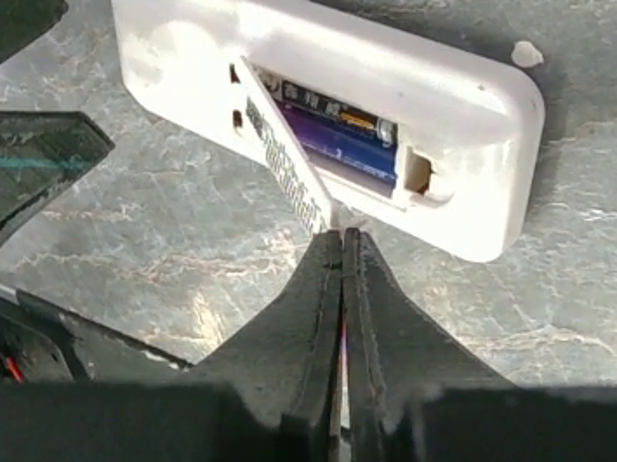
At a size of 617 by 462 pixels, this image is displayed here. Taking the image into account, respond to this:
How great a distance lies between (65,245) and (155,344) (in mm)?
66

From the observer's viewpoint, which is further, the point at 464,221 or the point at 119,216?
the point at 119,216

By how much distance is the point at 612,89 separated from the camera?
0.496ft

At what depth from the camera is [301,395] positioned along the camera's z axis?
7.4 centimetres

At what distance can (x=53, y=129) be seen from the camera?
17.4cm

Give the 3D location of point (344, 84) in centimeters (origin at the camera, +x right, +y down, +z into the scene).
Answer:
(0.9, -3.4, 17.3)

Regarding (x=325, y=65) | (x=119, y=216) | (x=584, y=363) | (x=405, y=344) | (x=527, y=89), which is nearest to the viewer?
(x=405, y=344)

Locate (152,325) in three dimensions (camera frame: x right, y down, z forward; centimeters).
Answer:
(-7.0, 4.2, 35.2)

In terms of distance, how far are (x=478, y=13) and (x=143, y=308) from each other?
0.233 metres

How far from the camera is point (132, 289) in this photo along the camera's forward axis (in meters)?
0.345

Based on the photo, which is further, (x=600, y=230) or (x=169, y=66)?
(x=169, y=66)

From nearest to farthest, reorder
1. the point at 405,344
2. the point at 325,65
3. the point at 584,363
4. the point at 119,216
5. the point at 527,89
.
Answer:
the point at 405,344, the point at 527,89, the point at 325,65, the point at 584,363, the point at 119,216

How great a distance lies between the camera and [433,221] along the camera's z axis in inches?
6.97

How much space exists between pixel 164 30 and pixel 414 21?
0.073m

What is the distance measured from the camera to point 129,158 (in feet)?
0.954

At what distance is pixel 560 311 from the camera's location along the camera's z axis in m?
0.192

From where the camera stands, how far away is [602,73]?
151mm

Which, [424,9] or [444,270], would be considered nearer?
[424,9]

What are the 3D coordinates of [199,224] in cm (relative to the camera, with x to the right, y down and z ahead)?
(-4.0, -0.3, 28.2)

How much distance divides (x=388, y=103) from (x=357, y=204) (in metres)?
0.032

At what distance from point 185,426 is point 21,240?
1.293 ft

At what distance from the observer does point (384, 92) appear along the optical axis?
16.7 cm

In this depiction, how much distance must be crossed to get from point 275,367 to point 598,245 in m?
0.116
